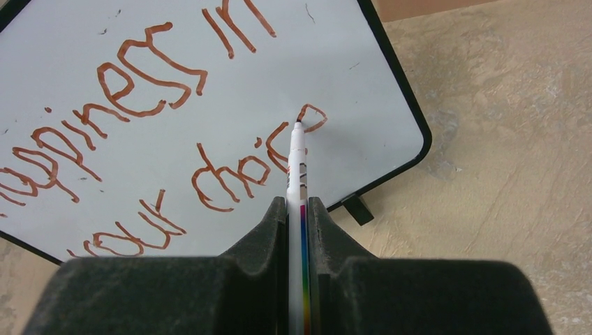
Estimate the distance from the camera to the surface at (31, 139). (in cm)
Depth: 17.9 centimetres.
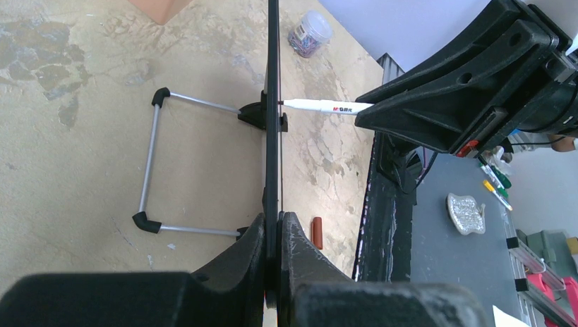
Estimate the distance from the camera to the surface at (355, 96). (in cm)
Depth: 60.6 centimetres.
